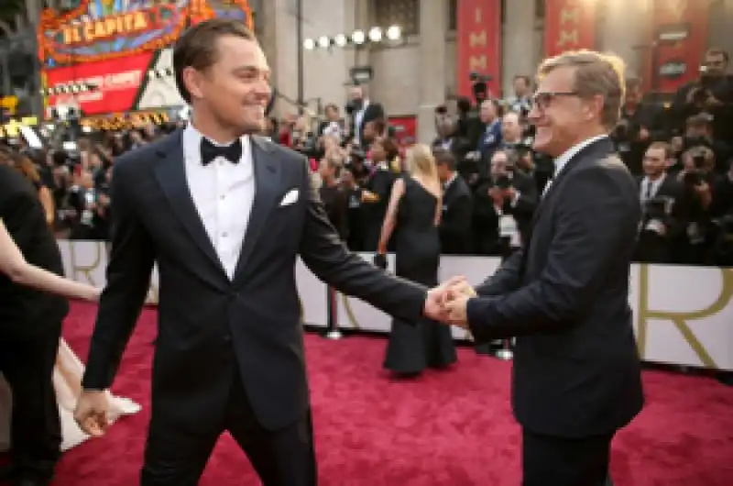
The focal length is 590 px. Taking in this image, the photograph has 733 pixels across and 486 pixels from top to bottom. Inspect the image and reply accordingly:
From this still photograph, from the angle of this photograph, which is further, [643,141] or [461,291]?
[643,141]

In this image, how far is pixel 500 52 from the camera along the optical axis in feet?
45.0

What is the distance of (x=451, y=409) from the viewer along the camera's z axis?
3910 mm

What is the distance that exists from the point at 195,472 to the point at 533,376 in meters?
0.99

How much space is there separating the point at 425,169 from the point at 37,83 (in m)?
23.6

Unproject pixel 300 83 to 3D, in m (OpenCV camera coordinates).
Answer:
(-1.78, -4.32, 16.02)

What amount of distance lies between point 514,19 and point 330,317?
10272 mm

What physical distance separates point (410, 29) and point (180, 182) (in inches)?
590

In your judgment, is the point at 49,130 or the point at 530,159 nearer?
the point at 530,159

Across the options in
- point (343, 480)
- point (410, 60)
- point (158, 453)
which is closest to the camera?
point (158, 453)

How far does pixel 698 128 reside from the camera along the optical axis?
536 cm

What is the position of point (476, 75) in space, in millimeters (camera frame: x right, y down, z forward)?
(1619, -2452, 8641)

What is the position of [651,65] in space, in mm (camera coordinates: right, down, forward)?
(5838, -3627, 12055)

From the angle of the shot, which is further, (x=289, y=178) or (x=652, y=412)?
(x=652, y=412)

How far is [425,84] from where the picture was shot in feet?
48.2

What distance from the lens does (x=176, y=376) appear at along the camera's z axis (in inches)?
63.2

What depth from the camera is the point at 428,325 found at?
468 centimetres

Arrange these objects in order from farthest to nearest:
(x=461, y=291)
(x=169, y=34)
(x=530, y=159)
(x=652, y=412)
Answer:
1. (x=169, y=34)
2. (x=530, y=159)
3. (x=652, y=412)
4. (x=461, y=291)

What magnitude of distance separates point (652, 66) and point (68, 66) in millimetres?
19336

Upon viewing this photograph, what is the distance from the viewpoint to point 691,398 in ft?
13.3

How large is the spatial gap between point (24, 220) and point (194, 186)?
141 cm

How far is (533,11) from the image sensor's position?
527 inches

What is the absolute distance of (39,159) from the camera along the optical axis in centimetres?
1086
